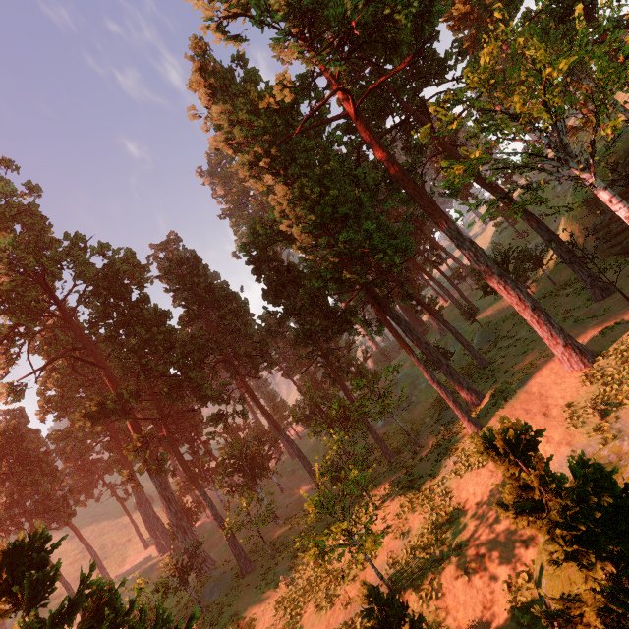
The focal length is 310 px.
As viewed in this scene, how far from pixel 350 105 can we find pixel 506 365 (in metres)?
21.1

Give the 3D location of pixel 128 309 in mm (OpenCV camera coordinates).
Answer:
(-19172, -556, 32375)

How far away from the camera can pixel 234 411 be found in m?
32.0

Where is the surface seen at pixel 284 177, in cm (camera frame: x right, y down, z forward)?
(-213, -972, 2230)

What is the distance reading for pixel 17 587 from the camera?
962 cm

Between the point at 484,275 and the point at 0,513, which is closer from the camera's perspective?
the point at 484,275

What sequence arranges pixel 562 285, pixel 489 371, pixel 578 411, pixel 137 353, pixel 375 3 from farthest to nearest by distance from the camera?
1. pixel 562 285
2. pixel 137 353
3. pixel 489 371
4. pixel 375 3
5. pixel 578 411

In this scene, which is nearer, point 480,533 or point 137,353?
point 480,533

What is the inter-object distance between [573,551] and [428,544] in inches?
426

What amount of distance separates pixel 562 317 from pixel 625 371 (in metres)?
10.6

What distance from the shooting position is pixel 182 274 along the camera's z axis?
36.8 metres

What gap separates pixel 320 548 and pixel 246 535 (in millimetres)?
24777

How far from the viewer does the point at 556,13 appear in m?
20.3

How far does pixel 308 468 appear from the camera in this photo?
30.5 m

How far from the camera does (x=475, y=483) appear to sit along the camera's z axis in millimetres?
15734

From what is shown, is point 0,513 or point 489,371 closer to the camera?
point 489,371

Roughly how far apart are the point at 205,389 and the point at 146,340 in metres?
6.87

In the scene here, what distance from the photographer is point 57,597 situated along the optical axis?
159ft

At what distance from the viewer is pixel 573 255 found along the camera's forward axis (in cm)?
2064

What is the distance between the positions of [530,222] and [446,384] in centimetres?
1861

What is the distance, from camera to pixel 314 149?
73.3 feet

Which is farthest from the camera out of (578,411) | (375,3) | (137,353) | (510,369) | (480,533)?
(137,353)

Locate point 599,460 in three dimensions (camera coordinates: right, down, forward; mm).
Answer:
(9634, 4942, 10648)
